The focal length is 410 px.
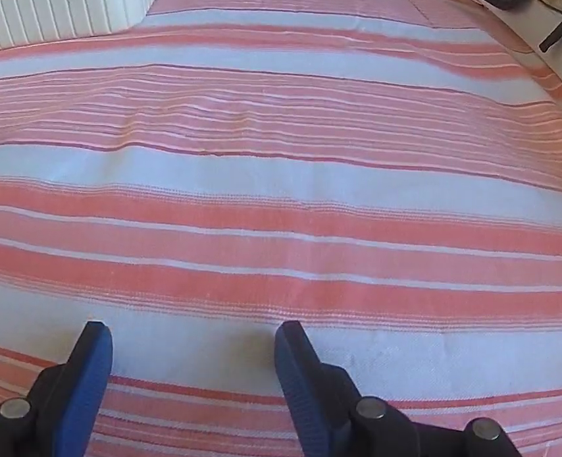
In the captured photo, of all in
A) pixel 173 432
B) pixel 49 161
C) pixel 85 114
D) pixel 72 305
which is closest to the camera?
pixel 173 432

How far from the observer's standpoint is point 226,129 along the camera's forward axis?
198 millimetres

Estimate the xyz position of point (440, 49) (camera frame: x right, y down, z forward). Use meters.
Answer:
(0.135, -0.139, 0.285)

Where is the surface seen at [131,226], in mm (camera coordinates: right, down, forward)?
(-59, -1, 152)

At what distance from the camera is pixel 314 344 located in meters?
0.129

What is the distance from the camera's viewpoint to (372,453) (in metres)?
0.067

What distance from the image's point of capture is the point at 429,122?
21.8 cm

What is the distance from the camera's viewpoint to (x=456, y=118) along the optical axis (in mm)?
224

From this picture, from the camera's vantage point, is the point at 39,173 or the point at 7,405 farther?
the point at 39,173

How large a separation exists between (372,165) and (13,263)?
164 mm

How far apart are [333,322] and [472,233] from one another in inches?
3.19

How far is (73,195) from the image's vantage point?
0.160 m

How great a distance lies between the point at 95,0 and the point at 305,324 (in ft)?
0.907

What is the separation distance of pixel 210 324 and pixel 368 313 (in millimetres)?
55

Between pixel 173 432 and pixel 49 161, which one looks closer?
pixel 173 432

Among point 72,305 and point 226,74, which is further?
point 226,74

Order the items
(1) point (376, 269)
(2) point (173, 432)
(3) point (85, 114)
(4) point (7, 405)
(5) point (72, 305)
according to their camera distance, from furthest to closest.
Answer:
(3) point (85, 114), (1) point (376, 269), (5) point (72, 305), (2) point (173, 432), (4) point (7, 405)

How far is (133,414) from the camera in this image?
106 mm

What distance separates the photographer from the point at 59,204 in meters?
0.155

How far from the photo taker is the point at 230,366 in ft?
0.398

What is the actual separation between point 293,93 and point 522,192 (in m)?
0.140

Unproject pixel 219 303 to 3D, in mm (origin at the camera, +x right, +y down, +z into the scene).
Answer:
(-21, 26, 135)

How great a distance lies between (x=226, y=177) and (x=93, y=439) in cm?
11.9
